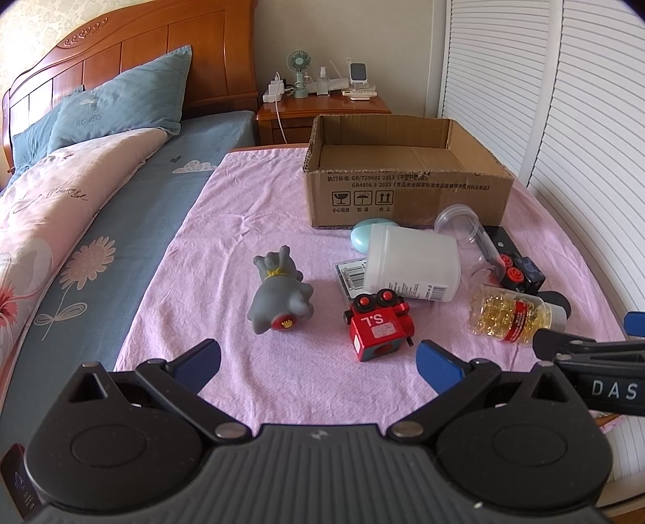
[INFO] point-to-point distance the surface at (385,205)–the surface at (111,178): 691 millimeters.
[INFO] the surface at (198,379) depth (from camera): 113 millimeters.
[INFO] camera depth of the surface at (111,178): 614 millimeters.
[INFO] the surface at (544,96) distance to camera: 479 millimeters.
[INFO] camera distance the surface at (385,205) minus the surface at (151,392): 257 millimeters.
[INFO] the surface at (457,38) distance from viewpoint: 872 millimeters.
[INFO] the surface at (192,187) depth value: 636 millimeters.
